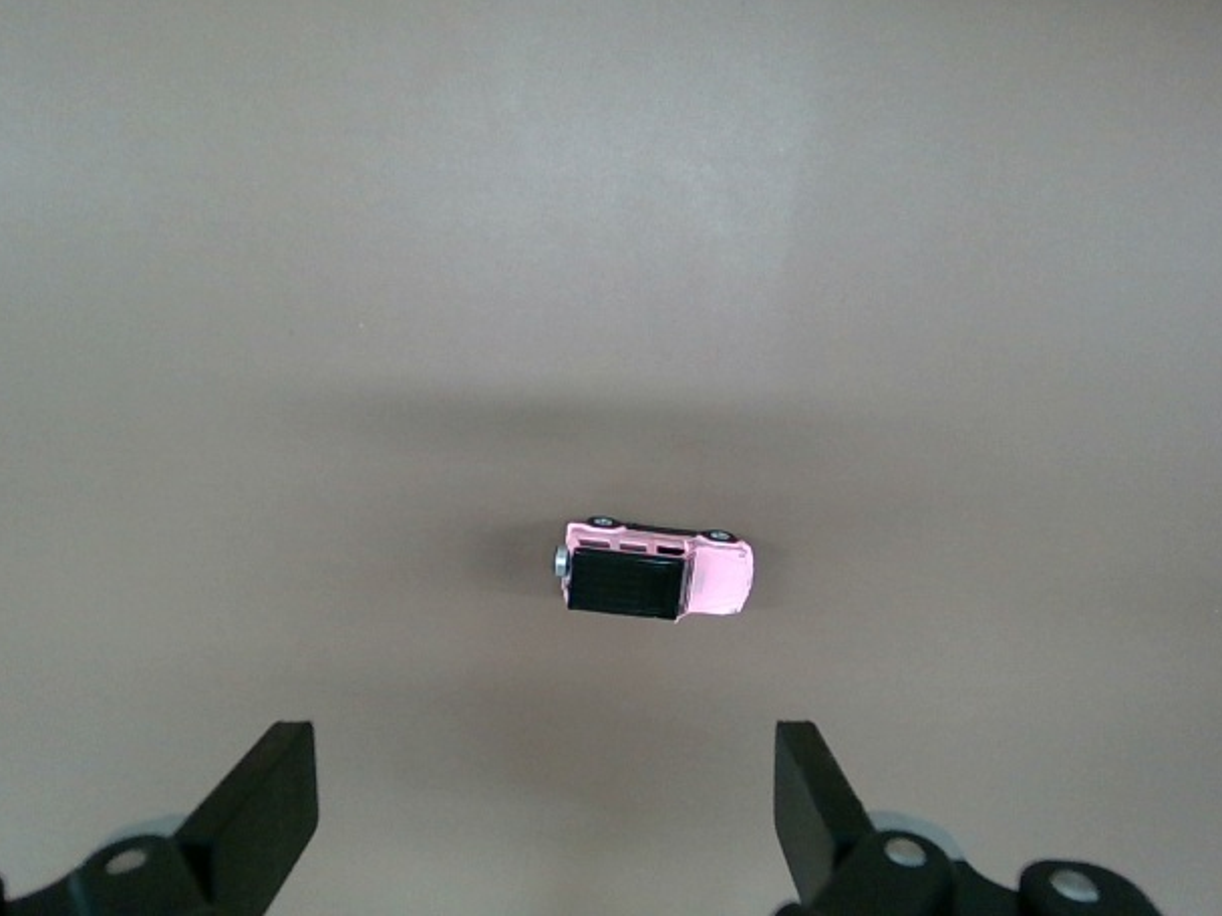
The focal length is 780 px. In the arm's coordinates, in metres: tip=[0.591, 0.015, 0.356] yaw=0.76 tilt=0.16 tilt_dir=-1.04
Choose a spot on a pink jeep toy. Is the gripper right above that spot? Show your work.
Pink jeep toy: at (619, 568)
Going straight down, the gripper lands at: (599, 405)
Error right in the image ≈ 0.013 m
Error up in the image ≈ -0.094 m
Image right, in the arm's axes = (cos(yaw), sin(yaw)) = (cos(0.76), sin(0.76)) = (0.725, 0.689)
Image up, in the arm's axes = (-sin(yaw), cos(yaw)) = (-0.689, 0.725)
Move = error right × image right + error up × image up = 0.013 × (0.725, 0.689) + (-0.094) × (-0.689, 0.725) = (0.074, -0.059) m
Target = tip + move = (0.591, 0.015) + (0.074, -0.059) = (0.665, -0.044) m
Distance to move = √(0.074² + (-0.059)²) = 0.095 m
Lined up (within 0.02 m)? 0.095 ≥ 0.02, so no
